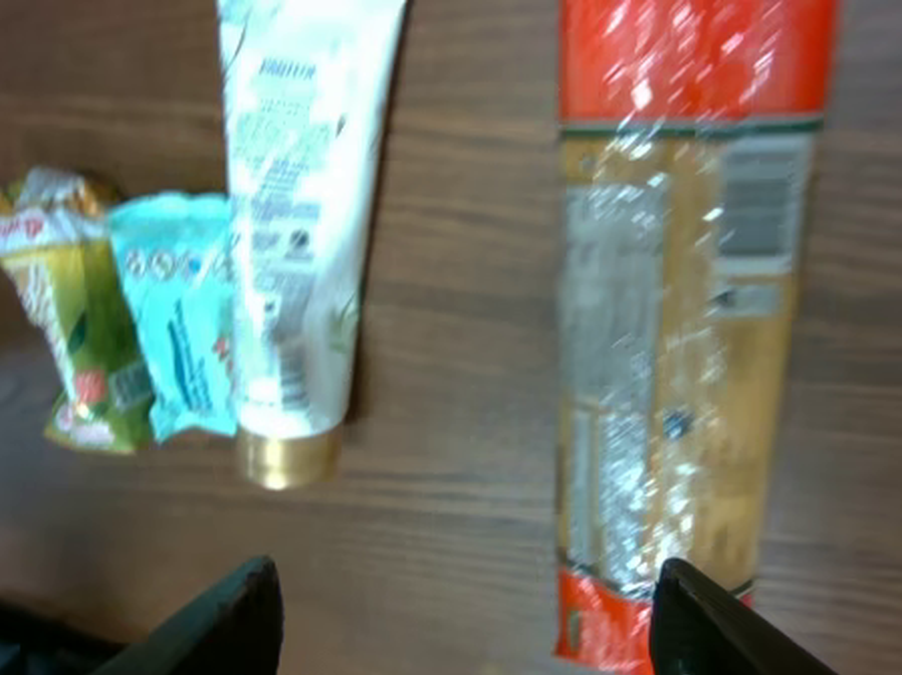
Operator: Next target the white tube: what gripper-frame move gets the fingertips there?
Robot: left by 6.0 centimetres; up by 7.5 centimetres; forward by 19.6 centimetres
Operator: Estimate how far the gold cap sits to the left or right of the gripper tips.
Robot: left by 8.2 centimetres
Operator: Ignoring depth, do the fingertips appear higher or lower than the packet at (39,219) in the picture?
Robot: lower
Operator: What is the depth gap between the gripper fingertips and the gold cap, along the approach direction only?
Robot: around 16.9 centimetres
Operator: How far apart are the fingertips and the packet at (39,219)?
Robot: around 29.4 centimetres
